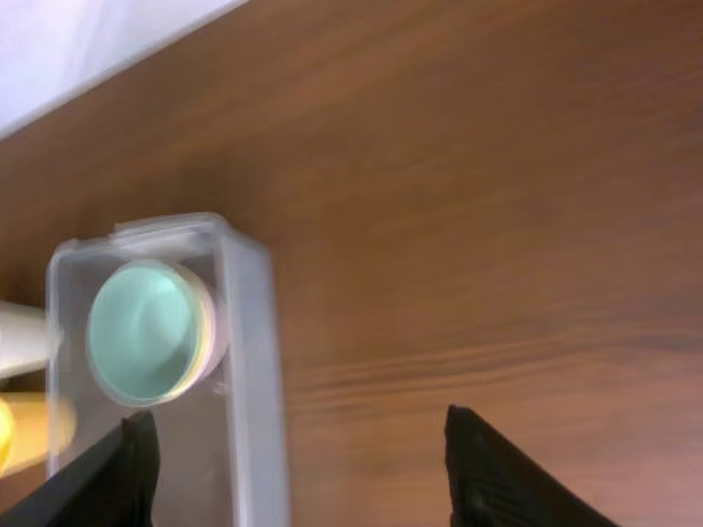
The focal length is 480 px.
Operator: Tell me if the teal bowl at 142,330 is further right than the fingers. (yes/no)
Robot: no
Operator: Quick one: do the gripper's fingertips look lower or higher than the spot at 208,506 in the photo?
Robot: The gripper's fingertips are higher in the photo.
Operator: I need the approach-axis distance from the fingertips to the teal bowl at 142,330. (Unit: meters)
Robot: Something like 0.318 meters.
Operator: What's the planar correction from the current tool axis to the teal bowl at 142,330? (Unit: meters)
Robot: It's 0.145 meters to the left and 0.180 meters down in the gripper's frame.
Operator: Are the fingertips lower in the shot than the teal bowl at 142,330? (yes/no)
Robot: Yes.
